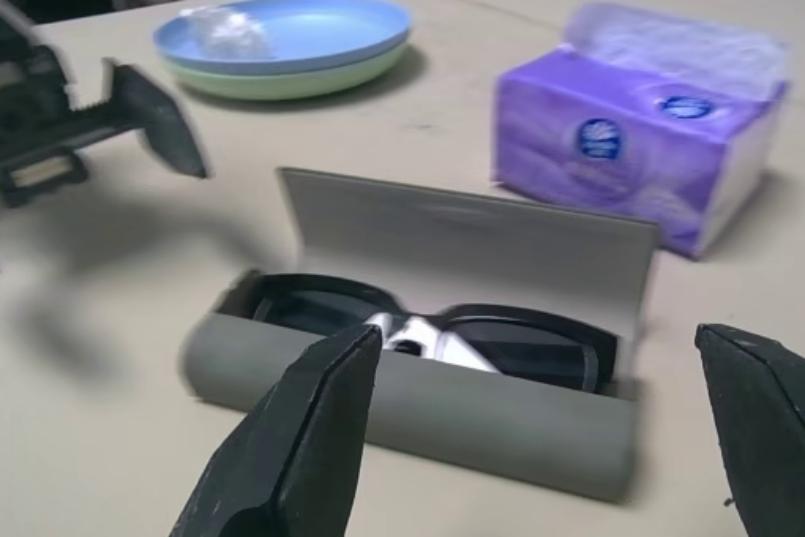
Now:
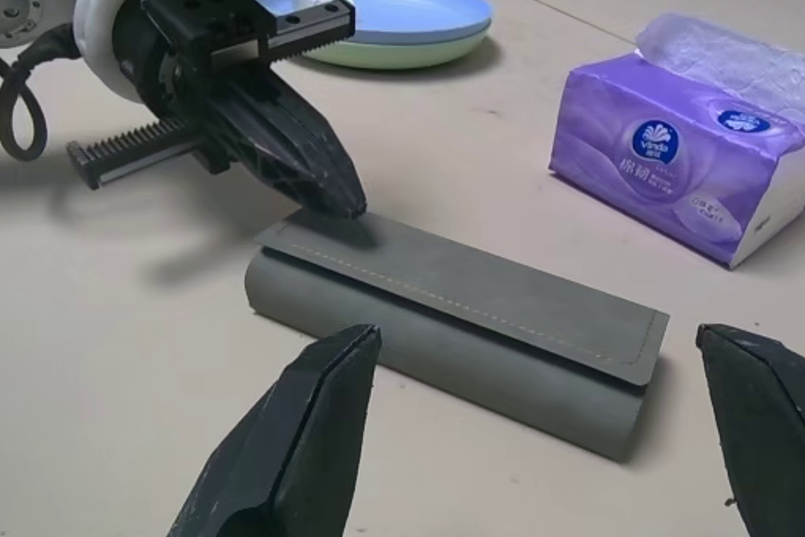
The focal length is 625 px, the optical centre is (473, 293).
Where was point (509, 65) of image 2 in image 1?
[435, 73]
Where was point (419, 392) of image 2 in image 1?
[388, 462]
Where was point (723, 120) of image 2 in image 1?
[665, 108]
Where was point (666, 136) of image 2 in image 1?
[610, 133]
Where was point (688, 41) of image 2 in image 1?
[617, 29]
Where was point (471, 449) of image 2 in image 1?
[454, 520]
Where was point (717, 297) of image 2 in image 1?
[690, 295]
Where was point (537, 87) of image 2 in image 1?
[468, 92]
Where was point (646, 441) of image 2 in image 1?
[640, 474]
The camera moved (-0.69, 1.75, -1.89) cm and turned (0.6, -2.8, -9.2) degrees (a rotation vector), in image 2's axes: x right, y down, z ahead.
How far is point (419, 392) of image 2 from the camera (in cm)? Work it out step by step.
Same point in image 1: (388, 462)
Lens distortion: small
With the camera's turn undone = (388, 462) rotated by (-0.6, 2.8, 9.2) degrees = (392, 455)
Shift in y = 455 - 392 = 63 px
Pixels from centre = 455 - 293 = 162 px
Depth = (focal length * move down - pixels from centre * move ahead) / shift = (625 * 1.75 - 162 * (-1.89)) / 63 = (1093.75 - (-306.18)) / 63 = 1399.93 / 63 = 22.2 cm
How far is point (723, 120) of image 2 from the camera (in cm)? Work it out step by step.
Same point in image 1: (665, 108)
Lens distortion: small
With the camera's turn undone = (665, 108) rotated by (-0.6, 2.8, 9.2) degrees = (725, 148)
Shift in y = 148 - 120 = 28 px
Pixels from centre = 148 - 293 = -145 px
Depth = (focal length * move down - pixels from centre * move ahead) / shift = (625 * 1.75 - (-145) * (-1.89)) / 28 = (1093.75 - 274.05) / 28 = 819.7 / 28 = 29.3 cm
